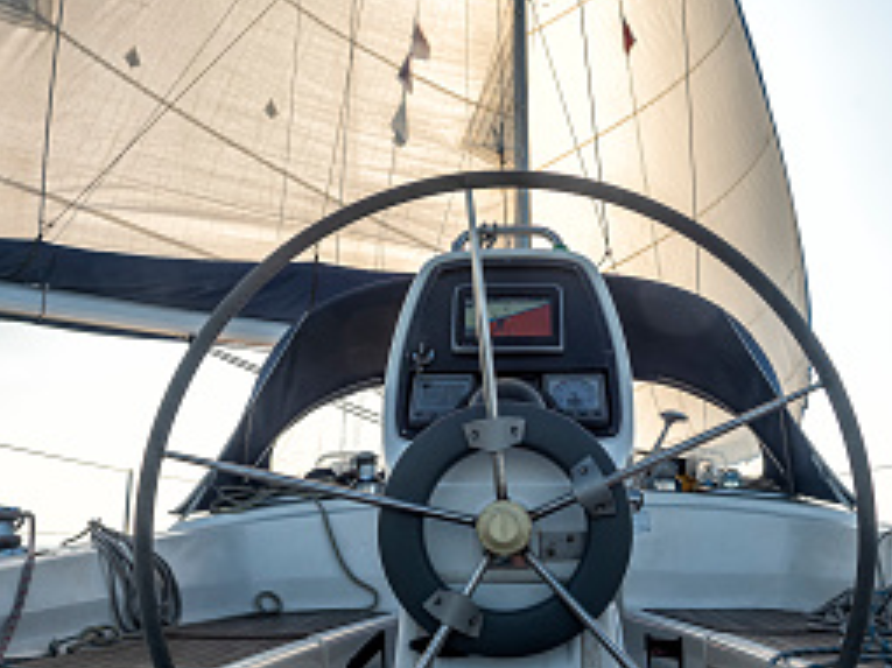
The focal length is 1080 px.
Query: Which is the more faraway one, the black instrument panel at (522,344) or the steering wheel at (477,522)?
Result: black instrument panel
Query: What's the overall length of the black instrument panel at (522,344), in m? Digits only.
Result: 0.37
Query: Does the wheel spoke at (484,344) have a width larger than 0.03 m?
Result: No
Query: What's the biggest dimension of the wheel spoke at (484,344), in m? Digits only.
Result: 0.36
